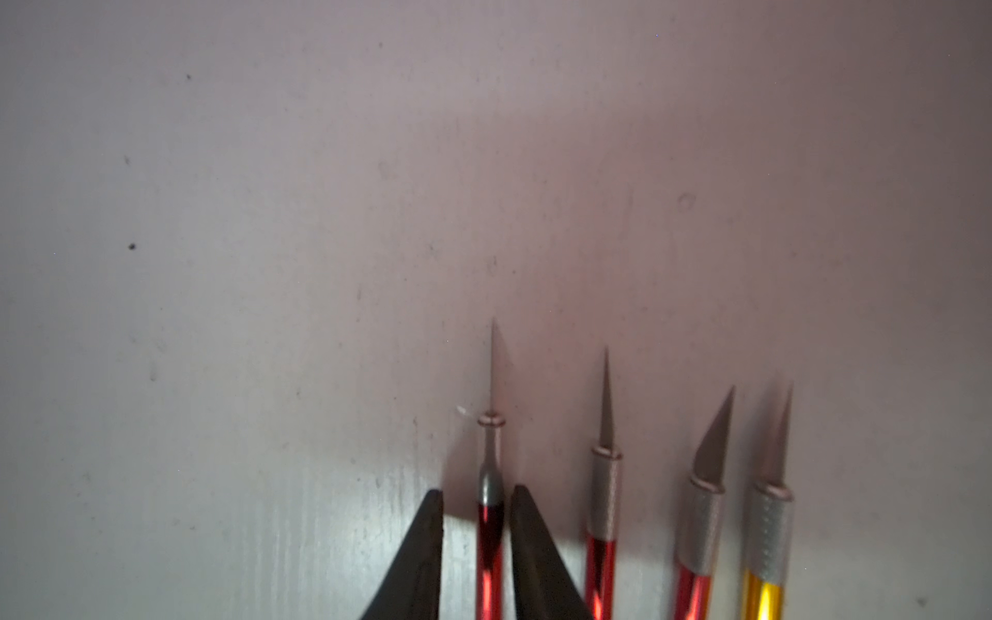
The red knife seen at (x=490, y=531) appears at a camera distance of four inches.
